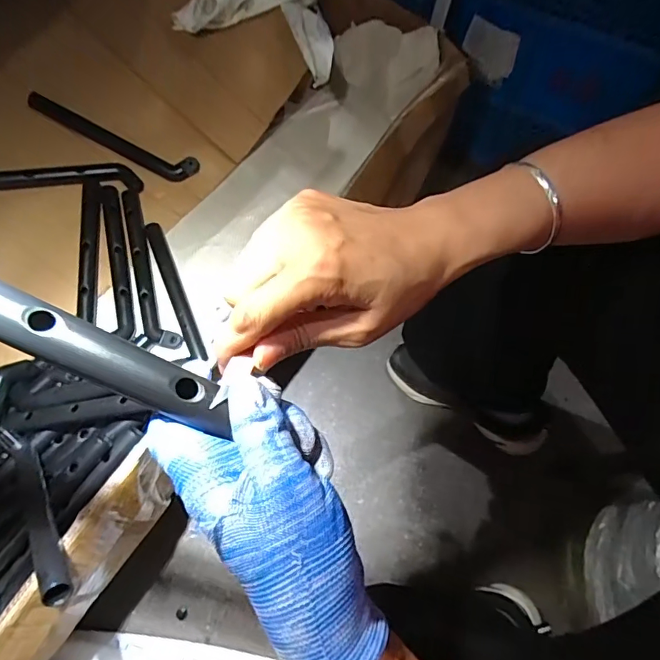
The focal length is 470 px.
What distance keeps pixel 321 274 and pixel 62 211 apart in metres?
0.633

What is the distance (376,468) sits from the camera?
2.414ft

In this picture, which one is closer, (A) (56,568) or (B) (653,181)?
(B) (653,181)

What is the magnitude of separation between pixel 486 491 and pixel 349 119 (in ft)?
2.123

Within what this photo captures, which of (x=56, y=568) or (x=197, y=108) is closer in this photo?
(x=56, y=568)

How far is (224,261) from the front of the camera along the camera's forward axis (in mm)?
702

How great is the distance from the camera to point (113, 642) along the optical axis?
2.111 feet

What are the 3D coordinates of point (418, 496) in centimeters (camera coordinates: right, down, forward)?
(13.6, 25.5, 71.7)

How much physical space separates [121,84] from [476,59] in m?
0.572

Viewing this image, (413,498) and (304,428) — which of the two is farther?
(413,498)

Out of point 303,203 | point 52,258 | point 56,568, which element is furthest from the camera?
point 52,258

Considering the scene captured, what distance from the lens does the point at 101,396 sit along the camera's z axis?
537 millimetres

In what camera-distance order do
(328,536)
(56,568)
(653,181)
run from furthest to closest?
(56,568) → (653,181) → (328,536)

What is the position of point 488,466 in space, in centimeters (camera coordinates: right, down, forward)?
(24.5, 21.2, 72.6)

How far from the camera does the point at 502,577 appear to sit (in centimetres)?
67.1

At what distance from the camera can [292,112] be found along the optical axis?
83.2 centimetres

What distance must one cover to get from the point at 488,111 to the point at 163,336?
72.1cm

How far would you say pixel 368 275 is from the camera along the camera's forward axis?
0.214 metres

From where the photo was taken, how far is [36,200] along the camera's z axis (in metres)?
0.679

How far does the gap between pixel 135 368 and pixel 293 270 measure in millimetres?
82

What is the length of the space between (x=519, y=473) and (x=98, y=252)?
69.6cm

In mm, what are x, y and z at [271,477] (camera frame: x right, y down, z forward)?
(-23, 58, 186)

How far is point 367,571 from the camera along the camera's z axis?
67.9 cm
